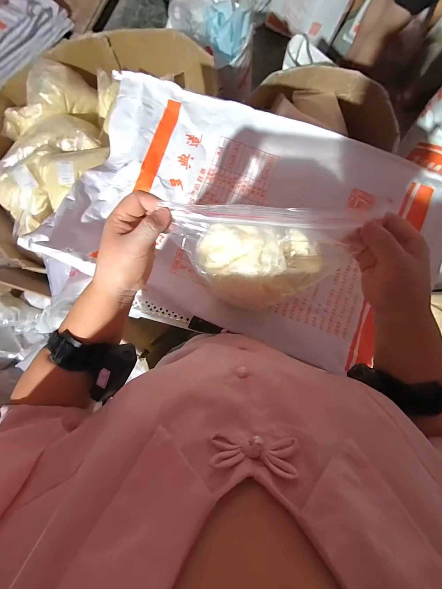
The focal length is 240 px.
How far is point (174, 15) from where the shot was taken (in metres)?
0.867

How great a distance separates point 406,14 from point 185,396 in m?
1.738

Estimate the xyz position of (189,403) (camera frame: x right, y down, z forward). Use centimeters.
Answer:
(-2.7, 9.2, 20.1)

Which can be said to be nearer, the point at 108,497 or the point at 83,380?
the point at 108,497

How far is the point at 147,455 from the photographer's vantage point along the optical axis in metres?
0.166

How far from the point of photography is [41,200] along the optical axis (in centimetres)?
73.6

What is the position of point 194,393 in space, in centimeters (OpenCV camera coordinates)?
(-2.3, 8.7, 20.8)

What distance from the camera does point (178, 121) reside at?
1.635 feet

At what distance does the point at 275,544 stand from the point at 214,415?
0.273 feet

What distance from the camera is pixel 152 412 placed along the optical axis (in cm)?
19.3

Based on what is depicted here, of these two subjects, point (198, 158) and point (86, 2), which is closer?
point (198, 158)

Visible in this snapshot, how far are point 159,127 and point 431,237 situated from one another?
616 millimetres

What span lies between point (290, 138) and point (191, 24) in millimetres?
836

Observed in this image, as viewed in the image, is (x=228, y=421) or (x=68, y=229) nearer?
(x=228, y=421)

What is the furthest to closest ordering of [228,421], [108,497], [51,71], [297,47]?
[297,47]
[51,71]
[228,421]
[108,497]

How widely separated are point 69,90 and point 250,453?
113.7 centimetres

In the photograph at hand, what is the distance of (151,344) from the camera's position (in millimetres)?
747

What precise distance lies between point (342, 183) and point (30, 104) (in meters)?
0.988

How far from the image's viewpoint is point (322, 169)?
18.99 inches

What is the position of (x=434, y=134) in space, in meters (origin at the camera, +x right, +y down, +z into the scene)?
(0.827, -0.621, 0.918)

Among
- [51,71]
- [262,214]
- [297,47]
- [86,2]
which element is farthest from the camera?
[86,2]

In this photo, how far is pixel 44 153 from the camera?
708 mm

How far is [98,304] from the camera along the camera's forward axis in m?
0.260
